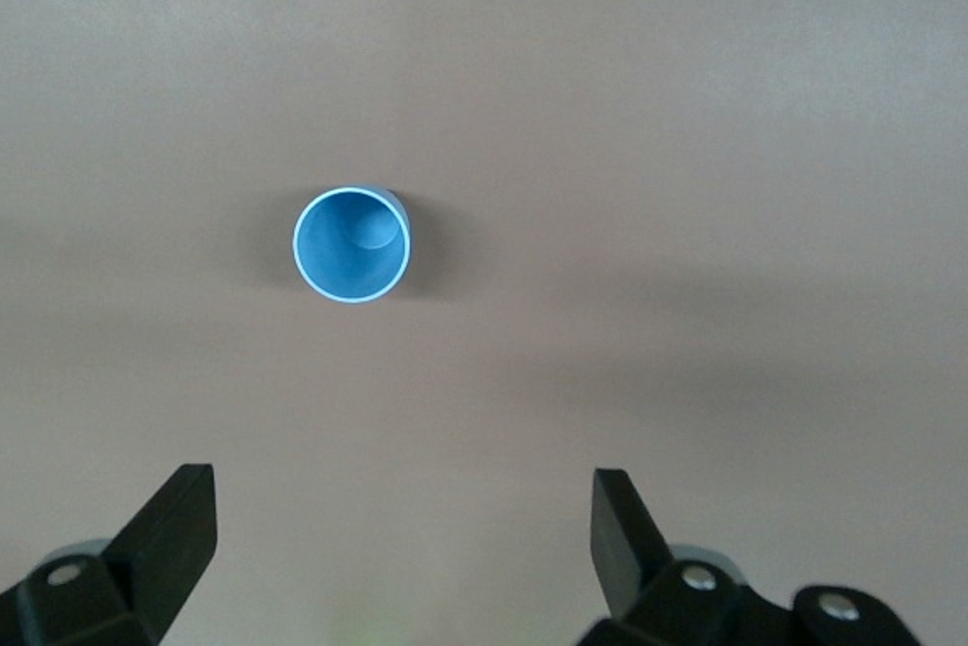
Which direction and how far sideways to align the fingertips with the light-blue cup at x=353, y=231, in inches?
The off-center distance of the light-blue cup at x=353, y=231 from the gripper centerline is 2.6 in to the left.

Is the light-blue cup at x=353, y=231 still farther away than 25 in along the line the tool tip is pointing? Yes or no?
no

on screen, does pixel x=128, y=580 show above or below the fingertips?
In the photo, pixel x=128, y=580 is below the fingertips.

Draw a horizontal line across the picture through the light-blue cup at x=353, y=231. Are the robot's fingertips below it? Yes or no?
Yes.

